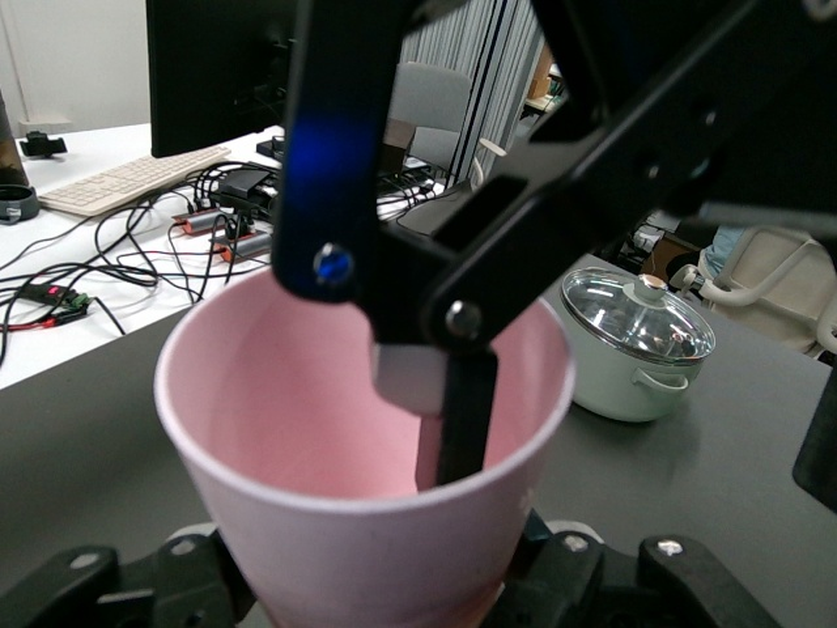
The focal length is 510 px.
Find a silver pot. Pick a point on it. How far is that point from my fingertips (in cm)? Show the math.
Where the fingertips would meet: pixel (390, 511), depth ≈ 16.4 cm
Silver pot: pixel (641, 340), depth ≈ 69.2 cm
Forward = object depth - fingertip depth = 69.2 - 16.4 = 52.8 cm
Right of the fingertips ≈ 31.0 cm
Down from the fingertips ≈ -3.3 cm
Straight-line distance = √(forward² + right² + down²) = √(52.8² + 31.0² + (-3.3)²) = 61.3 cm
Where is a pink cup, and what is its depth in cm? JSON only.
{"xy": [297, 457], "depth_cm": 14.1}
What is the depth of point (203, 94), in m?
0.841
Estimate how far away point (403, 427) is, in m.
0.150
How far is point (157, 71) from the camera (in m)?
0.745
